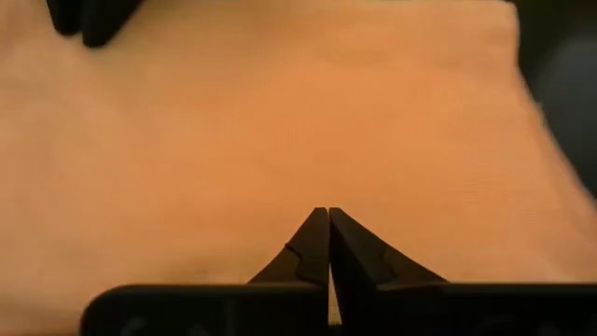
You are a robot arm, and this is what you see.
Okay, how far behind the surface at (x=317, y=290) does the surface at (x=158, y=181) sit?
approx. 105 mm
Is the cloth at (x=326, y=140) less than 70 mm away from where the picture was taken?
no
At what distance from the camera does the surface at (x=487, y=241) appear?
approx. 143 mm
